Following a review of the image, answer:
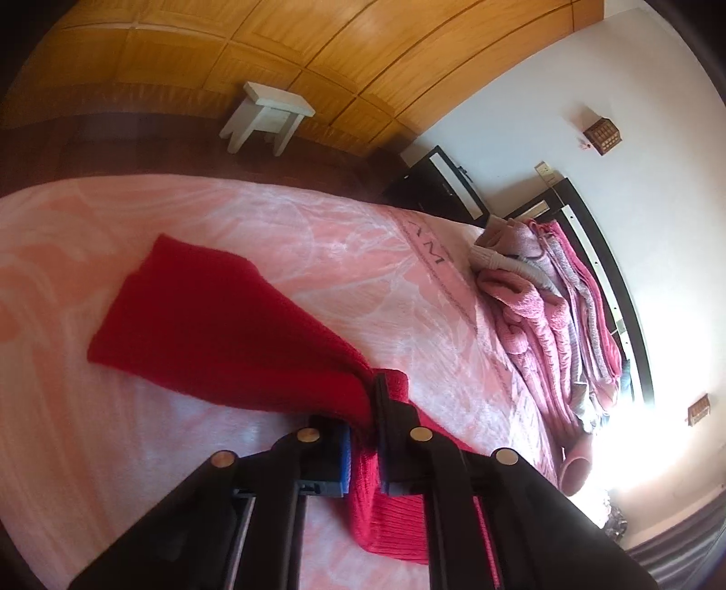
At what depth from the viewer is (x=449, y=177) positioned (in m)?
1.285

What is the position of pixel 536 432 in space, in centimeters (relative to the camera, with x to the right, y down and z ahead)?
(29.0, 20.7, 36.6)

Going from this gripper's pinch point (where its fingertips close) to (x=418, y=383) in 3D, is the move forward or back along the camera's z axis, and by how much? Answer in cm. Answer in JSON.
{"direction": "forward", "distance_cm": 8.5}

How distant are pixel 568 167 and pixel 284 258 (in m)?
1.873

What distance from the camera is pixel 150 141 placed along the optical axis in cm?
58.7

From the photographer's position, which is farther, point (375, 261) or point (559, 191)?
point (559, 191)

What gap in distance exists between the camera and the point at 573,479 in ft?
1.198

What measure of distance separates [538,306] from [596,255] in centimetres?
149.3

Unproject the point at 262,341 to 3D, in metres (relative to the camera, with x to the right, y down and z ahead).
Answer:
(-0.042, 0.014, 0.113)

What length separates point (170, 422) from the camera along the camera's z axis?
8.6cm

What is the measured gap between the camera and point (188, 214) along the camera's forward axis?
150mm

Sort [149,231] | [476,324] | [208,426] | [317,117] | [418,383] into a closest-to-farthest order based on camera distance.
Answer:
[208,426], [149,231], [418,383], [476,324], [317,117]

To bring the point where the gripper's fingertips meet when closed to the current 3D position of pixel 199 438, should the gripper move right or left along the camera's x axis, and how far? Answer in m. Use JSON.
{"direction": "left", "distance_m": 0.067}

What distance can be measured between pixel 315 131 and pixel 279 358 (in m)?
1.482

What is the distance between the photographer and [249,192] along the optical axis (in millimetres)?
203

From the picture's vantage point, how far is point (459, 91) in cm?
130.8

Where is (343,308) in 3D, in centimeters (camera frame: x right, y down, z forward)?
(-1.4, 0.0, 20.5)

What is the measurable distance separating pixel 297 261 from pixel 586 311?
47.8cm

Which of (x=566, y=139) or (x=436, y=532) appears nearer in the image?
(x=436, y=532)

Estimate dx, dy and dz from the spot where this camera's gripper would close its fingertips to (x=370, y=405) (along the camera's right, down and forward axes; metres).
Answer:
(0.003, 0.000, -0.035)

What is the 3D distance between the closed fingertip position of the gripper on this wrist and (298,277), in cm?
9.7

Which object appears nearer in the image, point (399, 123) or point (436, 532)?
point (436, 532)

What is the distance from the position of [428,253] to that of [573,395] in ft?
1.245

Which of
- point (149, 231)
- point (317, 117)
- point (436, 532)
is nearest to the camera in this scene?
point (436, 532)

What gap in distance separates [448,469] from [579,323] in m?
0.485

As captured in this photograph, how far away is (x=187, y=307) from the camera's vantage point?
0.358ft

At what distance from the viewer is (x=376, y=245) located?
0.294 m
